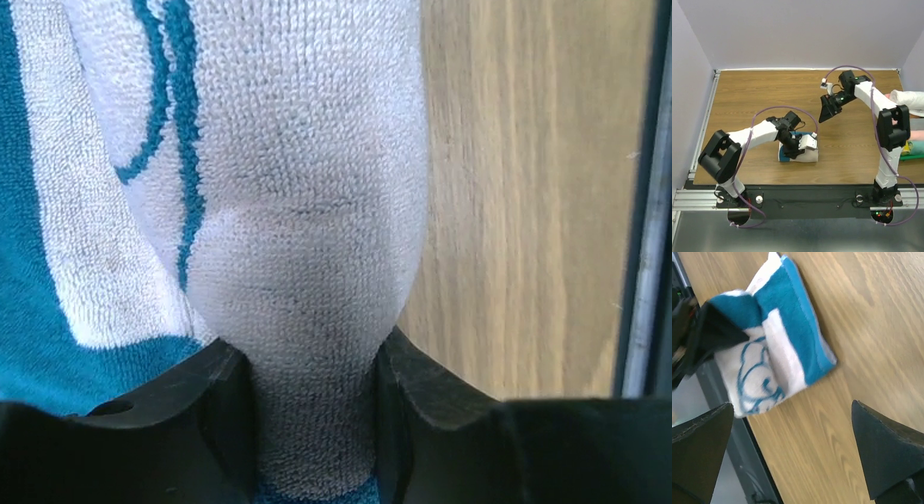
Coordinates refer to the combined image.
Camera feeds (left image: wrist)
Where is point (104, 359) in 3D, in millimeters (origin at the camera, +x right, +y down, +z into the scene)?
(-81, 38, 161)

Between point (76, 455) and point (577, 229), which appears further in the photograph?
point (577, 229)

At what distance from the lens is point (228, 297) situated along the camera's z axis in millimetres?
104

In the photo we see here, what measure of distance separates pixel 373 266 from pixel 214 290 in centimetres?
3.6

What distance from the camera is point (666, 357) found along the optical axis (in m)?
0.206

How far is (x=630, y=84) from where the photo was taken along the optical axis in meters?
0.164

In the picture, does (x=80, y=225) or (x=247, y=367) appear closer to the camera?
(x=247, y=367)

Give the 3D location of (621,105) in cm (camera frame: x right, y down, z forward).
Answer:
(10.2, -5.2, 16.6)

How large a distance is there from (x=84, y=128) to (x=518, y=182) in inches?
5.83

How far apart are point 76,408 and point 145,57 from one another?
13.4 centimetres

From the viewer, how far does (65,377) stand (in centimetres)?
16.4

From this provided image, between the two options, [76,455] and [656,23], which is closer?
[76,455]

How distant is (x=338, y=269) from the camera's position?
101 millimetres

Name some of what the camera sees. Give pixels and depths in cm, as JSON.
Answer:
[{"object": "towel", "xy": [297, 212], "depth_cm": 9.7}]

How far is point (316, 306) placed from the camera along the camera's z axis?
10.3 centimetres

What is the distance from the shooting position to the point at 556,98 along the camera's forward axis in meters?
0.163

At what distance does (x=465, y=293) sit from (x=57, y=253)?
148 mm

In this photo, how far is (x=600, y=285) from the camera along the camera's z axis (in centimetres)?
18.9
